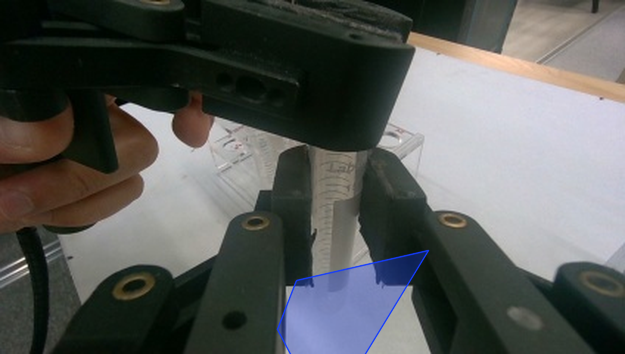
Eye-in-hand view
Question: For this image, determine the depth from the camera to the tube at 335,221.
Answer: approximately 9 centimeters

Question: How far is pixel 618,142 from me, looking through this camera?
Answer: approximately 29 centimeters

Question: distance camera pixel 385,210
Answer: approximately 8 centimeters

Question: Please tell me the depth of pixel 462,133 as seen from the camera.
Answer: approximately 32 centimeters

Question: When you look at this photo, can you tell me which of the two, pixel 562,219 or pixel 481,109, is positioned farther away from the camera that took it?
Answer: pixel 481,109

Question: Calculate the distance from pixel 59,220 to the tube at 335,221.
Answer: approximately 13 centimeters

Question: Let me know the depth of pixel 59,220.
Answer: approximately 14 centimeters

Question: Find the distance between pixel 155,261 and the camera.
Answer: approximately 23 centimeters

